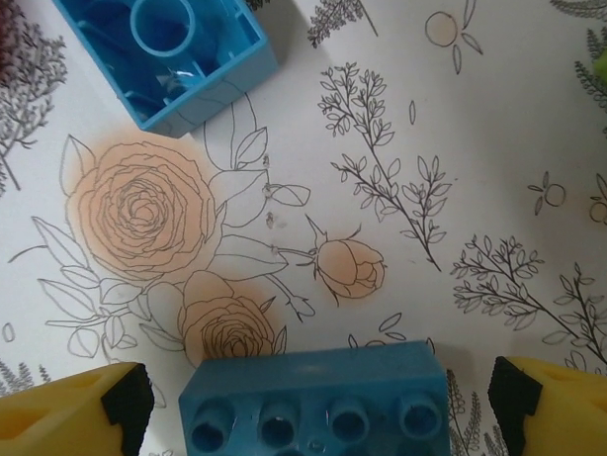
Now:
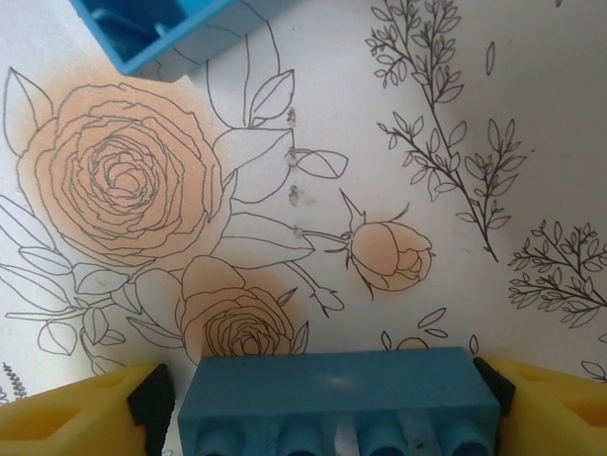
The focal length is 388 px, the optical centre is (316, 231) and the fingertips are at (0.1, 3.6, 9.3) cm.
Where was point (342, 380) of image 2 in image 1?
[315, 367]
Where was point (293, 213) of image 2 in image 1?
[269, 234]
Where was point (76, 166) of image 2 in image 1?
[108, 202]
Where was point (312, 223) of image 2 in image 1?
[285, 242]
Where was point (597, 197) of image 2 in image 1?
[516, 214]
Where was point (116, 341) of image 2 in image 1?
[129, 345]
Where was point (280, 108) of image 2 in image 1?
[257, 154]
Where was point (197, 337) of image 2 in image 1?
[195, 341]
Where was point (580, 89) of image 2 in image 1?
[486, 131]
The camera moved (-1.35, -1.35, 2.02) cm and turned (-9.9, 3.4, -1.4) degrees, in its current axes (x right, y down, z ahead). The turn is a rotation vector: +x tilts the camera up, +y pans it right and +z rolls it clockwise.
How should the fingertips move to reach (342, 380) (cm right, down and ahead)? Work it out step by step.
In image 1: (315, 367)
Lens distortion: small
With the camera's turn undone = (315, 367) rotated by (9.9, -3.4, 1.4) degrees = (290, 295)
Disparity in y = 295 − 380 = -85 px
Pixels from centre = 295 − 231 = 64 px
Depth = (focal length × move down − pixels from centre × move ahead) ÷ disparity = (388 × (-1.35) − 64 × 2.02) ÷ (-85) = (-523.8 − 129.28) ÷ (-85) = -653.08 ÷ (-85) = 7.7 cm
Right of the camera = (x − centre x) × depth ÷ focal length = (342 − 316) × 7.7 ÷ 388 = 0.5 cm
Down from the camera = (y − centre y) × depth ÷ focal length = (380 − 231) × 7.7 ÷ 388 = 3.0 cm
From the fingertips = (right, down, depth) − fingertips = (0.5, 3.0, 7.7) − (0.1, 3.6, 9.3) = (0.4, -0.6, -1.6) cm
If I closed now, would that point be between the fingertips? maybe
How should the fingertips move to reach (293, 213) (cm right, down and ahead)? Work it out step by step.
In image 1: (269, 234)
Lens distortion: small
With the camera's turn undone = (269, 234) rotated by (9.9, -3.4, 1.4) degrees = (245, 165)
Disparity in x = 245 − 293 = -48 px
Pixels from centre = 245 − 316 = -71 px
Depth = (focal length × move right − pixels from centre × move ahead) ÷ disparity = (388 × (-1.35) − (-71) × 2.02) ÷ (-48) = (-523.8 − (-143.42)) ÷ (-48) = -380.38 ÷ (-48) = 7.9 cm
Right of the camera = (x − centre x) × depth ÷ focal length = (293 − 316) × 7.9 ÷ 388 = -0.5 cm
Down from the camera = (y − centre y) × depth ÷ focal length = (213 − 231) × 7.9 ÷ 388 = -0.4 cm
From the fingertips = (right, down, depth) − fingertips = (-0.5, -0.4, 7.9) − (0.1, 3.6, 9.3) = (-0.6, -4.0, -1.4) cm
If I closed now, would that point be between the fingertips? no
